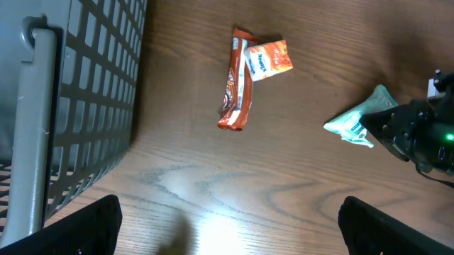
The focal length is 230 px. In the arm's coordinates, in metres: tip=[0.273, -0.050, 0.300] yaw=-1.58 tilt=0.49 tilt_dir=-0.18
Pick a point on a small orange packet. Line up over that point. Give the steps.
Small orange packet: at (238, 91)
Where the gripper would land: (211, 151)
Error right in the image: about 0.042 m
Error up in the image: about 0.100 m
Image right, in the arm's axes = (cos(yaw), sin(yaw)) = (cos(-1.58), sin(-1.58)) = (-0.009, -1.000)
Image up, in the arm's axes = (-sin(yaw), cos(yaw)) = (1.000, -0.009)
Move = error right * image right + error up * image up = 0.042 * (-0.009, -1.000) + 0.100 * (1.000, -0.009) = (0.100, -0.043) m
New position = tip + move = (0.273, -0.050) + (0.100, -0.043) = (0.373, -0.093) m
Length of the move = sqrt(0.100^2 + (-0.043)^2) = 0.109 m
Lined up before the move (within 0.02 m)? 0.109 >= 0.02, so no
